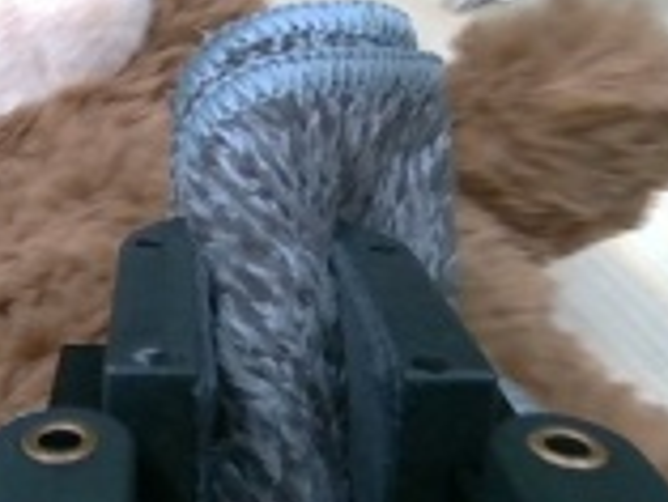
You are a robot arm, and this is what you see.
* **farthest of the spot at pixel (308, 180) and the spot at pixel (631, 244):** spot at pixel (631, 244)
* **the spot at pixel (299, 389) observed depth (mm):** 89
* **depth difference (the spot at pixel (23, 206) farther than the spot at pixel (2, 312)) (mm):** 26
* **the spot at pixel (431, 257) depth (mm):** 118
